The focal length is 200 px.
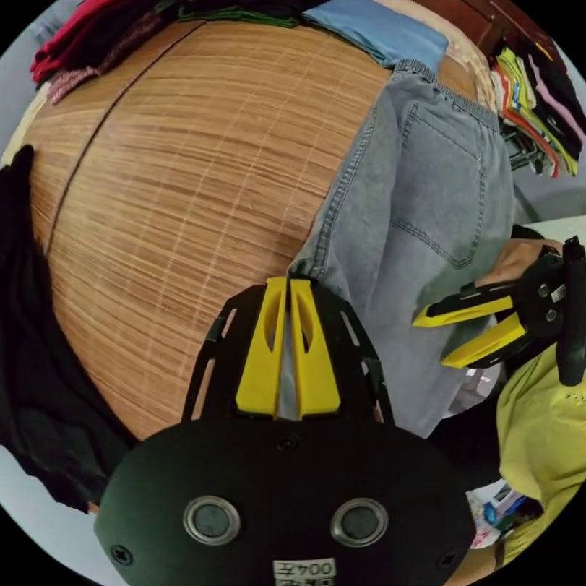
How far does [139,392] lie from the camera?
11.33 inches

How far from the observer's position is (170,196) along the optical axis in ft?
0.852

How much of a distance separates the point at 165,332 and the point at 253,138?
334 mm

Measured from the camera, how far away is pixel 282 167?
0.877ft

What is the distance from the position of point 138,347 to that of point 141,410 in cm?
14.3

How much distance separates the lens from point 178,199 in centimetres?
26.2

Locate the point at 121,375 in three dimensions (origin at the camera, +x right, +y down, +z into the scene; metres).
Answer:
(-0.318, 0.159, 0.282)

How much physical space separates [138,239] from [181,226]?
0.269 feet

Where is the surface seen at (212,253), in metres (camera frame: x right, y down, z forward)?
(-0.114, -0.056, 0.274)

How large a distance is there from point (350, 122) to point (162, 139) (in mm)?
327

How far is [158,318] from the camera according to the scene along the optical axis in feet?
0.909

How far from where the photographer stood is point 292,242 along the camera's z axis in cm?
27.9

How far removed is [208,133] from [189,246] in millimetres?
192

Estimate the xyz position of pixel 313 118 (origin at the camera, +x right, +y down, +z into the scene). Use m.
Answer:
(0.036, -0.286, 0.260)

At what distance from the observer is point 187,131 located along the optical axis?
0.815 feet

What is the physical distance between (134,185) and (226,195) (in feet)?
0.581

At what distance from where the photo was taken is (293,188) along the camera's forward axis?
27.2 centimetres

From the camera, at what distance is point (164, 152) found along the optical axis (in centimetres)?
25.0
